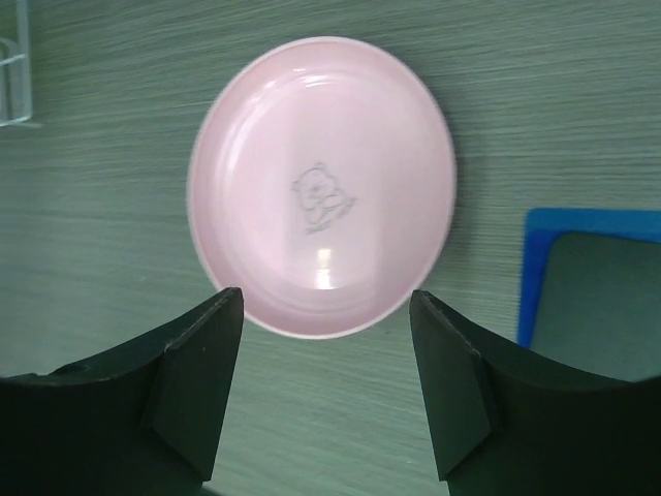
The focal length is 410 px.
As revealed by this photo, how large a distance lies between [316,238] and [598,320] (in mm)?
180

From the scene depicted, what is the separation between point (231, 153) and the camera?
0.31 m

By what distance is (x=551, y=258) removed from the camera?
22.9 centimetres

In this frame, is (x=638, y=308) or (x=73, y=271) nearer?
(x=638, y=308)

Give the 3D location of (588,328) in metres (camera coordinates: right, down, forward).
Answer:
(0.142, 0.045, 0.222)

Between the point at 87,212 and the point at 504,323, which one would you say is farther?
the point at 87,212

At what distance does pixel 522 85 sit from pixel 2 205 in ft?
1.81

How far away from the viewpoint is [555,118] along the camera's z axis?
0.23m

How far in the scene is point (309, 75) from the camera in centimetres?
28.3

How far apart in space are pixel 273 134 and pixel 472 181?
147 mm

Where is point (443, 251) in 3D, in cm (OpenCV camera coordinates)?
(7.1, 0.3, 25.7)

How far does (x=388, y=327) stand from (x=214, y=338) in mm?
180

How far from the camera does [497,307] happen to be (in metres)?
0.24

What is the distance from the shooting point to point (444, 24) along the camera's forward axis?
25.2 centimetres

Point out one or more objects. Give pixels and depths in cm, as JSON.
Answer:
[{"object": "pink plate", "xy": [322, 186], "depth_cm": 28.9}]

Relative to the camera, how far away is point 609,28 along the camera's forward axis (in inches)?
8.48

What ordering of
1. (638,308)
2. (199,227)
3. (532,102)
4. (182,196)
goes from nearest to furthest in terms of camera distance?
(638,308) < (532,102) < (199,227) < (182,196)

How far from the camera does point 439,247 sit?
0.778 ft
